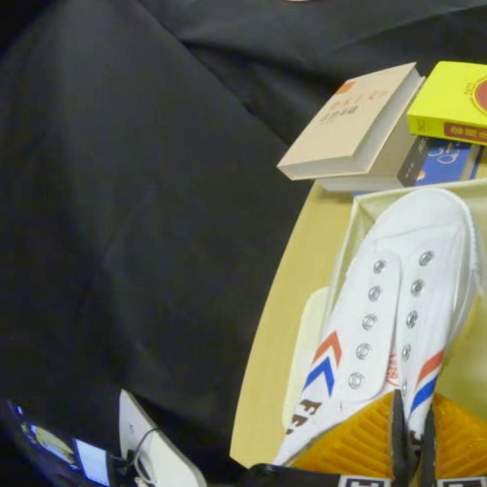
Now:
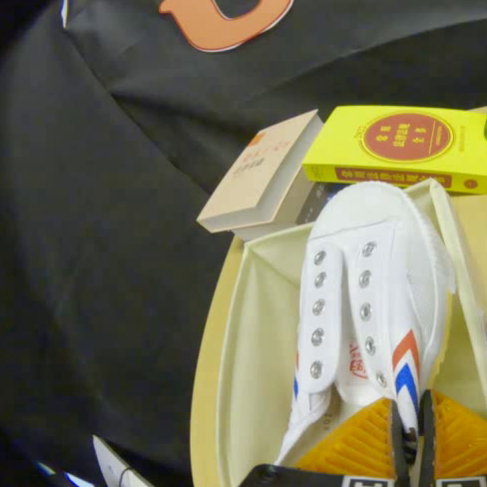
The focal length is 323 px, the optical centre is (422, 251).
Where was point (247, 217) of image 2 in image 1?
[339, 166]
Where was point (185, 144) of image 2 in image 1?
[262, 91]
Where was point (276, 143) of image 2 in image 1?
[371, 92]
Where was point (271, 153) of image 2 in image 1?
[366, 101]
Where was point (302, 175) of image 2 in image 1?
[402, 127]
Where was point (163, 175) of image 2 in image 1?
[235, 122]
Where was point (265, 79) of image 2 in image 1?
[357, 28]
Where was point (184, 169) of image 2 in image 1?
[260, 115]
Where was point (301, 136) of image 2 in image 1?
[400, 87]
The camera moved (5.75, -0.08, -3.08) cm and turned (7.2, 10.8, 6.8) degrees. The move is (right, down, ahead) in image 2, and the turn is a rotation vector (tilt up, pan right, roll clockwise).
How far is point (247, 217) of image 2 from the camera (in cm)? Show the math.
In image 1: (339, 166)
Lens distortion: too large to triangulate
Depth ~ 41.0 cm
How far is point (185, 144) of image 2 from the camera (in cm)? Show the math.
In image 1: (262, 91)
Lens distortion: too large to triangulate
Depth ~ 63.8 cm
